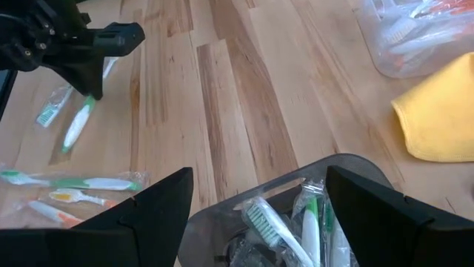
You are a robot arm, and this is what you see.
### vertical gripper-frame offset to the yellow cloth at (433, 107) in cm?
up 0.3 cm

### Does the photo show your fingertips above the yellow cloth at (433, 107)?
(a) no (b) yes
(a)

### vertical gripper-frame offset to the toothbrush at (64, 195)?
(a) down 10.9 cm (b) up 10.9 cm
(a)

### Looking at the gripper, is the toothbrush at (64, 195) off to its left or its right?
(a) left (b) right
(a)

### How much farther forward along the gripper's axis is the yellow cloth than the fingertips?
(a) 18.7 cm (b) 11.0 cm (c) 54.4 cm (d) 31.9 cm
(b)

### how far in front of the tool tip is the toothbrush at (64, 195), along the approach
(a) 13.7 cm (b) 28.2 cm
(a)

